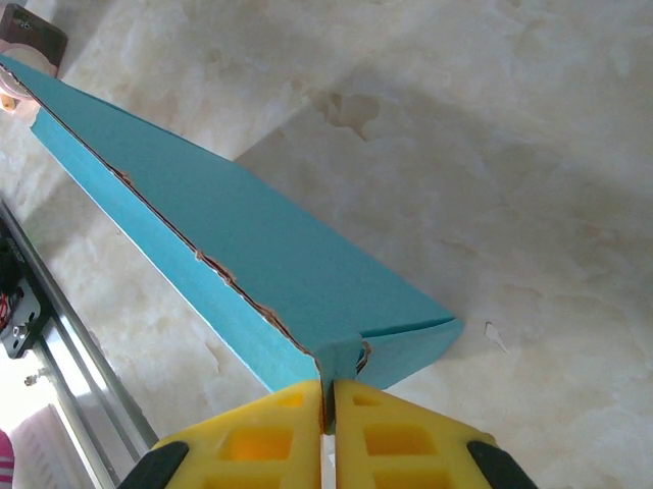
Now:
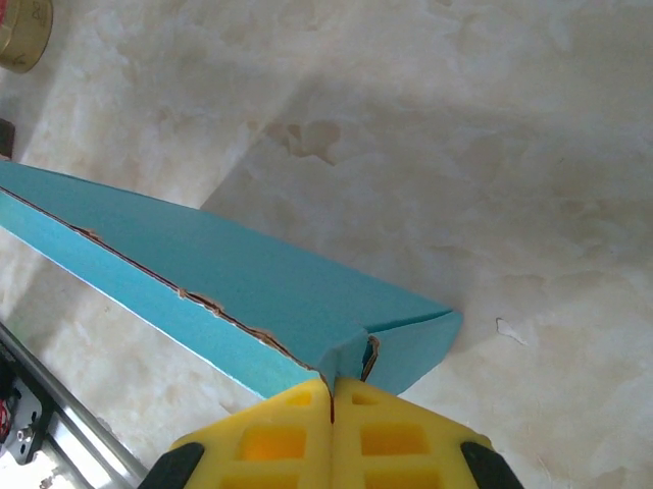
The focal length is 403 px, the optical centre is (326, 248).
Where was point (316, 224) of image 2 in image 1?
[336, 195]
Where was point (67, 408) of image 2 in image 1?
[63, 316]
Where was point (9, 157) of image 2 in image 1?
[57, 67]
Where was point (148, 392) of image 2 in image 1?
[141, 319]
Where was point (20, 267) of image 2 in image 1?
[46, 175]
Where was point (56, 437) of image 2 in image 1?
[48, 341]
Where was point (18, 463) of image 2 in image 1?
[9, 356]
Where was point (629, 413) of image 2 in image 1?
[589, 438]
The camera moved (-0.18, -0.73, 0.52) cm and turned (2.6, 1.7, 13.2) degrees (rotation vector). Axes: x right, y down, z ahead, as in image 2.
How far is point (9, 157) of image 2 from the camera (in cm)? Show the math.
Match in image 1: (57, 67)
Lens distortion: small
Corrected for the turn = (57, 67) rotated by (-2.6, -1.7, -13.2) degrees = (11, 152)
Parallax in y = 152 - 157 = -5 px, too small to triangulate
Depth ~ 43.6 cm
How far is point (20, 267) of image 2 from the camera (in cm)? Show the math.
Match in image 1: (46, 175)
Lens distortion: small
Corrected for the turn = (46, 175) rotated by (-2.6, -1.7, -13.2) degrees = (22, 260)
Parallax in y = 260 - 267 = -7 px, too small to triangulate
Depth ~ 41.2 cm
